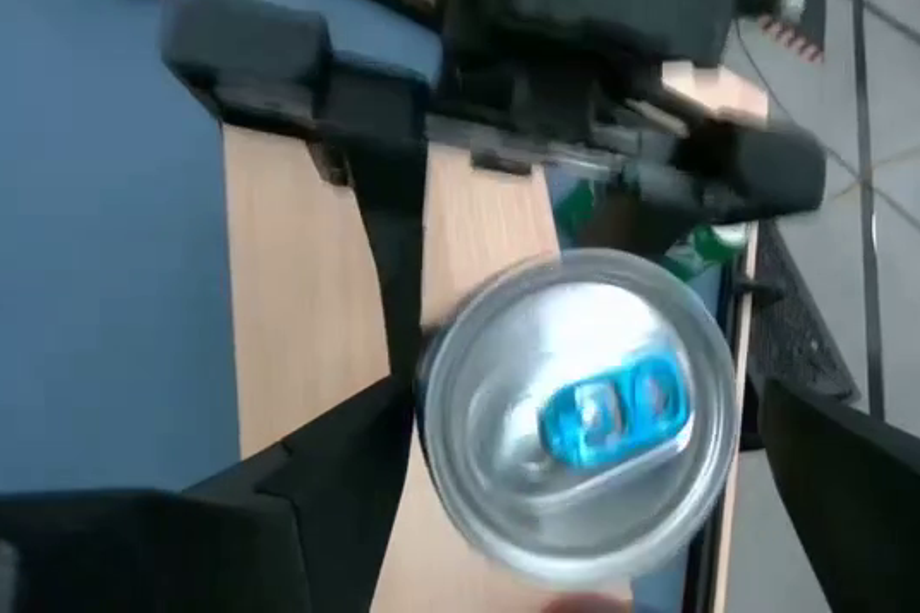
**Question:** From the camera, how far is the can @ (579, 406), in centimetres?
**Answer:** 9.4 centimetres

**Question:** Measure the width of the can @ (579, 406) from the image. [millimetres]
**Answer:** 58 millimetres

